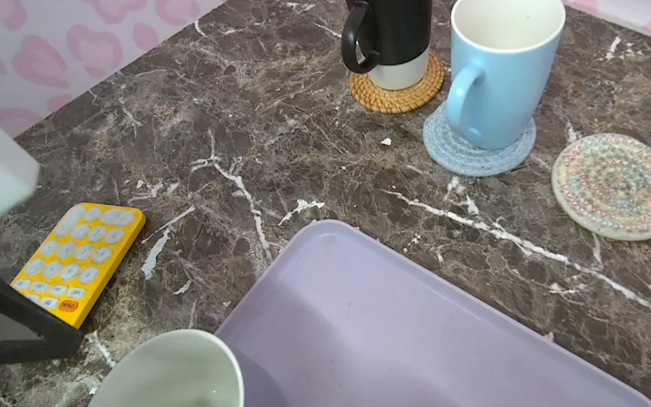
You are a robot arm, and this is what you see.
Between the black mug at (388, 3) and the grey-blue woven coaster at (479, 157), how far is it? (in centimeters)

14.9

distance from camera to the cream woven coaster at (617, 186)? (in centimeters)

28.0

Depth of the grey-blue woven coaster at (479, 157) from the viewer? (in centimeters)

33.6

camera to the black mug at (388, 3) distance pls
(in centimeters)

33.7

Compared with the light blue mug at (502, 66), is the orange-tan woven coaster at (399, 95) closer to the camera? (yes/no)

no

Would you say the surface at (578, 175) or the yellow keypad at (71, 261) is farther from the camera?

yellow keypad at (71, 261)

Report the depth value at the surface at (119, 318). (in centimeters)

35.2

